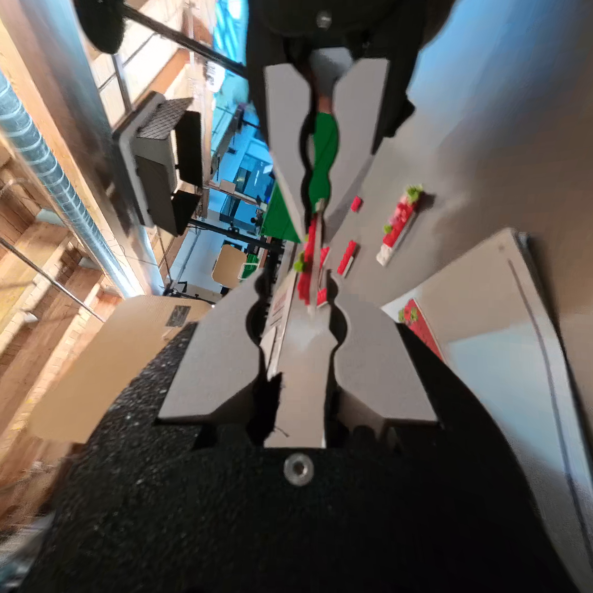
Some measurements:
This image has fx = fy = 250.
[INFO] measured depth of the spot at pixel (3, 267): 277.3 centimetres.
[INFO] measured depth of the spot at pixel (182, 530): 4.2 centimetres.
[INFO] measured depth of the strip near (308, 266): 14.7 centimetres.
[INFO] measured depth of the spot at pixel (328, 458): 5.1 centimetres.
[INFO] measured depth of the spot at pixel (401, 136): 26.6 centimetres.
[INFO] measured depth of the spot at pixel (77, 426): 42.7 centimetres.
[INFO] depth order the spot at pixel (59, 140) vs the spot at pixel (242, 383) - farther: The spot at pixel (59, 140).
